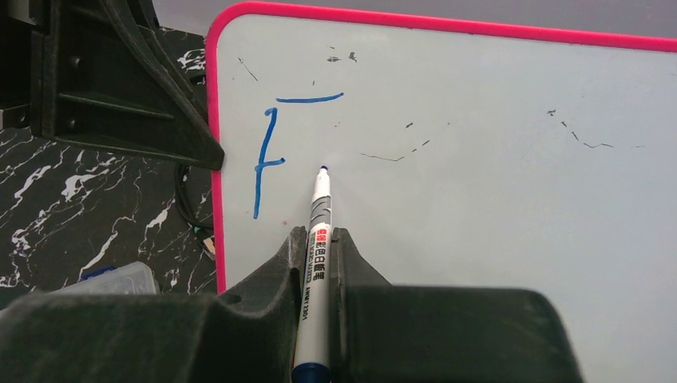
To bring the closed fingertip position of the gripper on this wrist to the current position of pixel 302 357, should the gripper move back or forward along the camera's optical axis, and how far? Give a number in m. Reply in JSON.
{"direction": "back", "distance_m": 0.072}

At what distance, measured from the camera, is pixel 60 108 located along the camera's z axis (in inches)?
6.06

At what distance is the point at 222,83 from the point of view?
0.18 metres

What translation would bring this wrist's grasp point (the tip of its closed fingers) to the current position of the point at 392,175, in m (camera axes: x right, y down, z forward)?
(0.038, -0.029, 0.049)

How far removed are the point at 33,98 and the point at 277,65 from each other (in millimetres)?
108

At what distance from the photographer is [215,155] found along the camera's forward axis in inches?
7.53

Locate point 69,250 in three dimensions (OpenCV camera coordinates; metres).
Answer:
(-0.291, 0.061, 0.369)

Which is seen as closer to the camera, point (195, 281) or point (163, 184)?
point (195, 281)

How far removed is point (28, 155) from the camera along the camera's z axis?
17.28 inches

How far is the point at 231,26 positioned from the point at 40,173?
0.41 metres

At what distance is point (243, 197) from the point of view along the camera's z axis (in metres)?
0.21

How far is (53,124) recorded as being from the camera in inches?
6.07

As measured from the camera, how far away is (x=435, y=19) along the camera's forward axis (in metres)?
0.17

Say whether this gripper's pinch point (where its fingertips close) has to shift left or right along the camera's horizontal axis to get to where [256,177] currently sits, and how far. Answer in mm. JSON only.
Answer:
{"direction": "left", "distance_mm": 40}

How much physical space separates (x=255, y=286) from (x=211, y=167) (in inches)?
5.02

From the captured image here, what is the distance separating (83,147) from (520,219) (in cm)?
23.8

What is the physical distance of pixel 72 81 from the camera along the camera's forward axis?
15.4 centimetres

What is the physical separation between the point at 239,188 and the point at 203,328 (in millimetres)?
177

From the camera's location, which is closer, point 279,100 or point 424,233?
point 279,100

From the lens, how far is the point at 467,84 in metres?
0.18

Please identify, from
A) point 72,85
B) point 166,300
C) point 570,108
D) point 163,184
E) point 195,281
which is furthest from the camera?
point 163,184

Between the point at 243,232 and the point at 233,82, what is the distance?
0.289 ft

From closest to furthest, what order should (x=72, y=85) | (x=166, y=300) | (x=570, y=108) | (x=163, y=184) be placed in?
(x=166, y=300)
(x=72, y=85)
(x=570, y=108)
(x=163, y=184)

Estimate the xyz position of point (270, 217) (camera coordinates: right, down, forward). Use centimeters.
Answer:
(-4.2, 1.4, 20.9)

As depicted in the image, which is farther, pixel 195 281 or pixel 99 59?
pixel 195 281

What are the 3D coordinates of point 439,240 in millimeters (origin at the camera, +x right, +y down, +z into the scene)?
(61, 28, 211)

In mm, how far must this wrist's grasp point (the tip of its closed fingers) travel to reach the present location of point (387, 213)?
68
